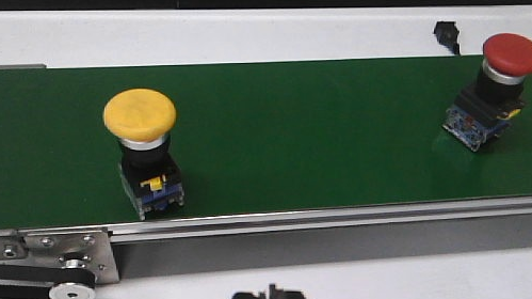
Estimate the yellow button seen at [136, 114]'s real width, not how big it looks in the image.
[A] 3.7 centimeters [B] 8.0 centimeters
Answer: A
